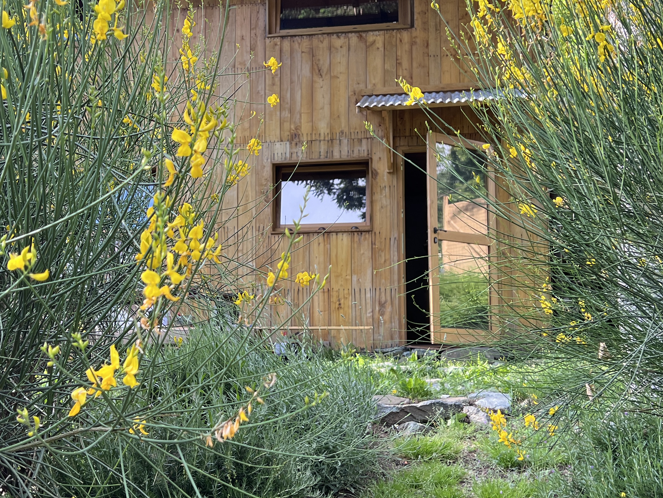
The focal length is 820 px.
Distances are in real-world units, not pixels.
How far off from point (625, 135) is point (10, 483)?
222cm

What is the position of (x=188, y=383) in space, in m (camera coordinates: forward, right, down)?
(3.01, -0.53, 0.50)

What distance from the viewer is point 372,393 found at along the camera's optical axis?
16.2 feet

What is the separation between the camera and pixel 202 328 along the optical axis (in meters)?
3.35

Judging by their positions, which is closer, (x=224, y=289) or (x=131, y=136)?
(x=131, y=136)

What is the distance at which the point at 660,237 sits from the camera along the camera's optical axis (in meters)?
2.62

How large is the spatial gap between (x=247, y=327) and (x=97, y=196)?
3.22ft

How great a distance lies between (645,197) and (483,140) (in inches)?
204

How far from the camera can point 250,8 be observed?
30.0 ft

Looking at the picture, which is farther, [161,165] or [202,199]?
[202,199]

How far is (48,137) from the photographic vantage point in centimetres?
159

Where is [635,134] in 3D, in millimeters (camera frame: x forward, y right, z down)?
(2757, 979, -369)

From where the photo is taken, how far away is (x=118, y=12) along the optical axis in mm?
2158

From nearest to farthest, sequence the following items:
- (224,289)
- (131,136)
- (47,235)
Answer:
(47,235) < (131,136) < (224,289)

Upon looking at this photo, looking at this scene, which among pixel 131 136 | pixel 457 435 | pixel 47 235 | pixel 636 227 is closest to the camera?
pixel 47 235

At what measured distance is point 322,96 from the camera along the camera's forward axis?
8990 millimetres

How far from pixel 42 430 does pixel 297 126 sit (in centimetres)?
751

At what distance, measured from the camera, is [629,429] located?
332 cm

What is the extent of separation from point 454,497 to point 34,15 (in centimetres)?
351

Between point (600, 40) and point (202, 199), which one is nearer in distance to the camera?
point (202, 199)

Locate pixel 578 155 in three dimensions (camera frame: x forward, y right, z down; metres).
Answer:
(2.81, 0.82, -0.31)

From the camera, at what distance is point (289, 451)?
9.03ft

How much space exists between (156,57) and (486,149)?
140 cm
